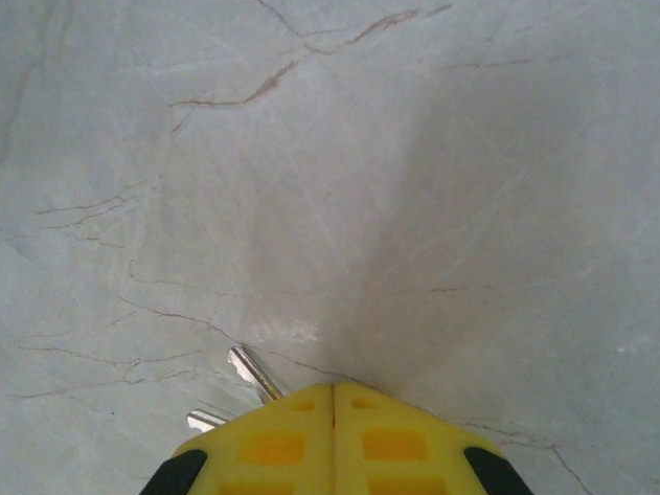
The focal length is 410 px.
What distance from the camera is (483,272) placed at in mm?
75

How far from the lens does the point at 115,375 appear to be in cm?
11.6

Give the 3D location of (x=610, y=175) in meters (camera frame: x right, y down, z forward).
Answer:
(0.044, -0.011, 0.064)

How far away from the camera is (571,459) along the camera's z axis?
0.080 metres

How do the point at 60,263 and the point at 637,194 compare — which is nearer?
the point at 637,194

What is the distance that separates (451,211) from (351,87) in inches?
1.12

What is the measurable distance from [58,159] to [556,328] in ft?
0.384

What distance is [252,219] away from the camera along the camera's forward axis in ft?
0.287

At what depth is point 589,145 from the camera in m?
0.064

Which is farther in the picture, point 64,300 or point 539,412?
point 64,300

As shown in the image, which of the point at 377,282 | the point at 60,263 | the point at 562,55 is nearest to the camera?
the point at 562,55

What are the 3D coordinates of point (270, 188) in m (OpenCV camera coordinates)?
(-0.012, -0.012, 0.084)

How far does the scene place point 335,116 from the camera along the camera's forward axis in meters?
0.076

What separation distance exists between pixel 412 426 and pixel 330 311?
0.028 m

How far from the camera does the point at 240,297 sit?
3.71 inches

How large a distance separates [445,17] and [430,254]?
0.040m

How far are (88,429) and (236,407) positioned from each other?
0.060 metres

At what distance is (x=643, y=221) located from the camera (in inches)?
2.55

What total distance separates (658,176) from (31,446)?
0.191 m

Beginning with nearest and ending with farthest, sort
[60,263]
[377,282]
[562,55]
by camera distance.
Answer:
[562,55], [377,282], [60,263]

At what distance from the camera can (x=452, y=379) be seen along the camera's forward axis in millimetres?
83

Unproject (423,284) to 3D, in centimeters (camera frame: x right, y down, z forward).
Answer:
(1.8, 0.7, 7.9)
